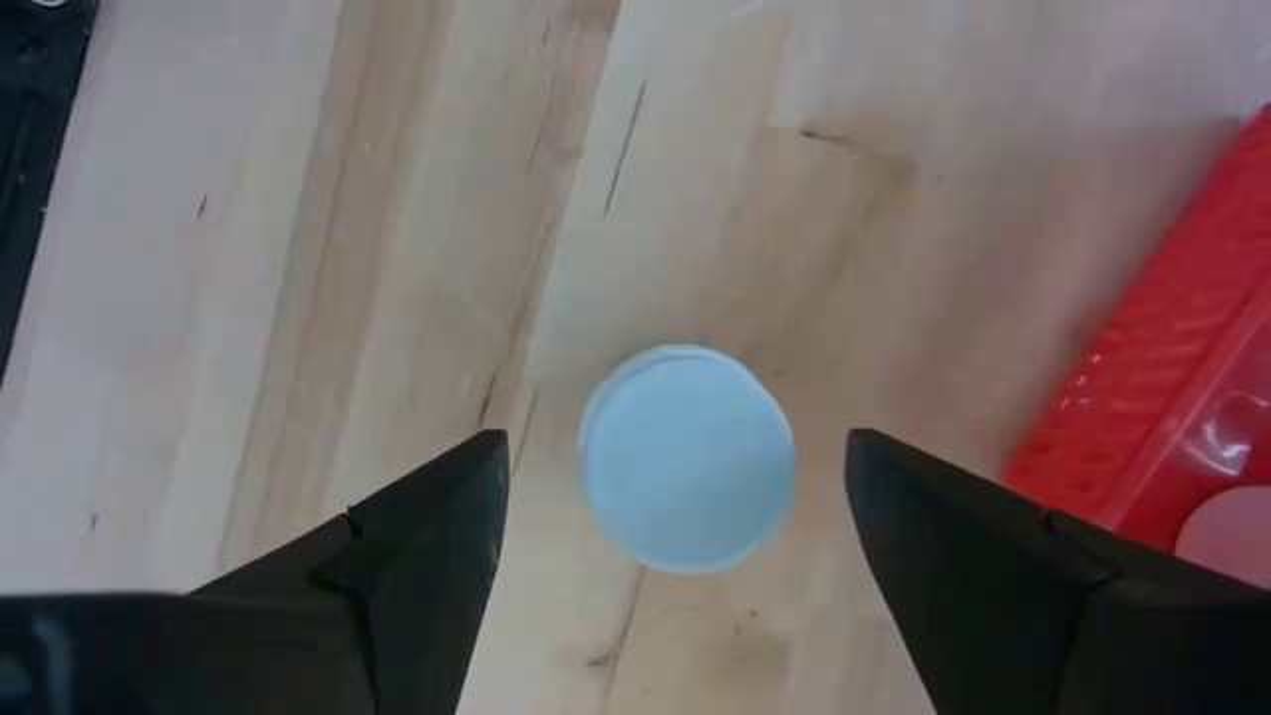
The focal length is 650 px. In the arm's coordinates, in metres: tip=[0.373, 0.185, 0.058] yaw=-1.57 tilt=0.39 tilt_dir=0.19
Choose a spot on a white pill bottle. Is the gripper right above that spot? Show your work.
White pill bottle: at (690, 457)
Where the gripper would land: (697, 462)
Gap right in the image ≈ -0.001 m
Gap up in the image ≈ 0.002 m
Image right, in the arm's axes = (cos(yaw), sin(yaw)) = (cos(-1.57), sin(-1.57)) = (0.001, -1.000)
Image up, in the arm's axes = (-sin(yaw), cos(yaw)) = (1.000, 0.001)
Move = gap right · image right + gap up · image up = -0.001 · (0.001, -1.000) + 0.002 · (1.000, 0.001) = (0.002, 0.001) m
Target = tip + move = (0.373, 0.185) + (0.002, 0.001) = (0.375, 0.186) m
Length of the move = √(0.002² + 0.001²) = 0.002 m
Lined up (within 0.02 m)? 0.002 < 0.02, so yes
